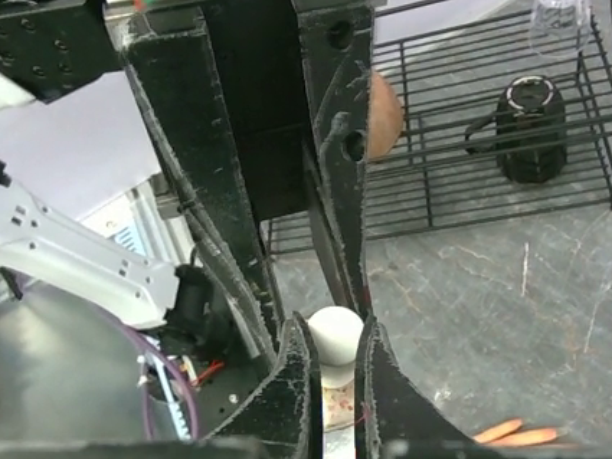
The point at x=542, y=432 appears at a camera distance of 53.2 cm.
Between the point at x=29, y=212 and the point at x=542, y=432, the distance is 51.0 cm.
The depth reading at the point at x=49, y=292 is 85.5 cm.
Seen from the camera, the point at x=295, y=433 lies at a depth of 7.9 cm.
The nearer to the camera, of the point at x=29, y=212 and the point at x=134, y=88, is the point at x=134, y=88.
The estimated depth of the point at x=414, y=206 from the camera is 71.8 cm.
